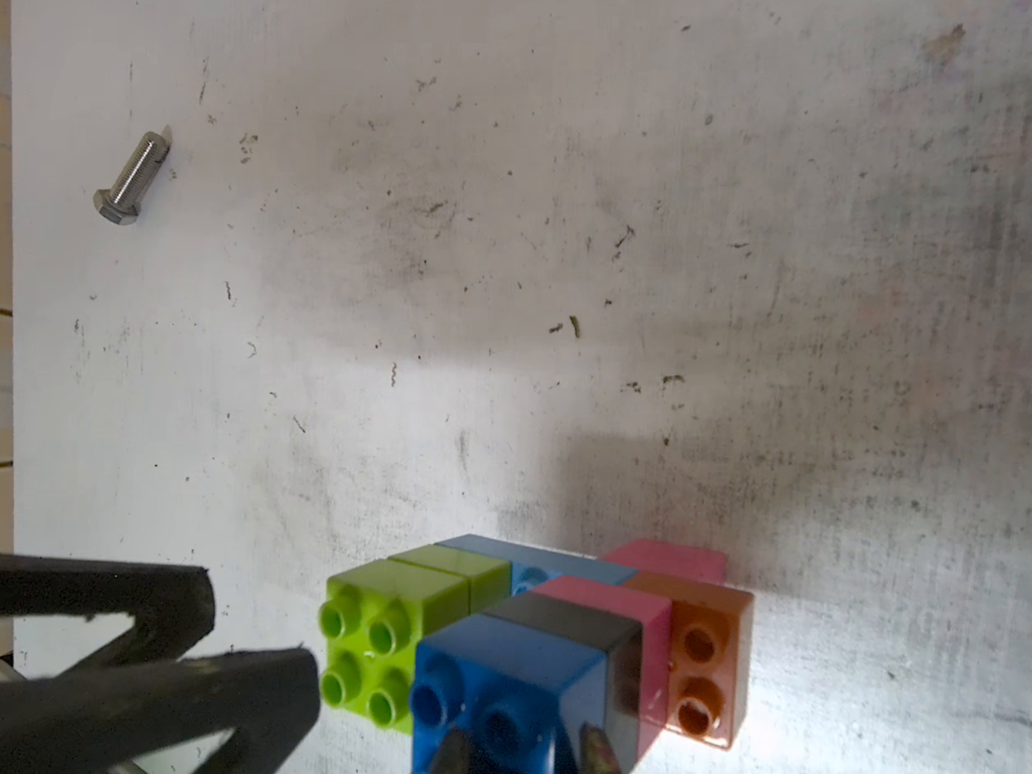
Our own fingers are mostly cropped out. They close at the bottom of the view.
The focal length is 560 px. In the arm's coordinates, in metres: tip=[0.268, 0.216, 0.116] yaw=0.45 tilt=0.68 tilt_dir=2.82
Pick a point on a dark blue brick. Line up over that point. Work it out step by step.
Dark blue brick: pixel (528, 660)
Where the gripper would land: (531, 766)
Gap right in the image ≈ -0.004 m
Gap up in the image ≈ 0.015 m
Image right, in the arm's axes = (cos(yaw), sin(yaw)) = (cos(0.45), sin(0.45)) = (0.900, 0.435)
Image up, in the arm's axes = (-sin(yaw), cos(yaw)) = (-0.435, 0.900)
Move = gap right · image right + gap up · image up = -0.004 · (0.900, 0.435) + 0.015 · (-0.435, 0.900) = (-0.010, 0.012) m
Target = tip + move = (0.268, 0.216) + (-0.010, 0.012) = (0.258, 0.228) m
Length of the move = √((-0.010)² + 0.012²) = 0.016 m
Lined up already (within 0.02 m)? 0.016 < 0.02, so yes
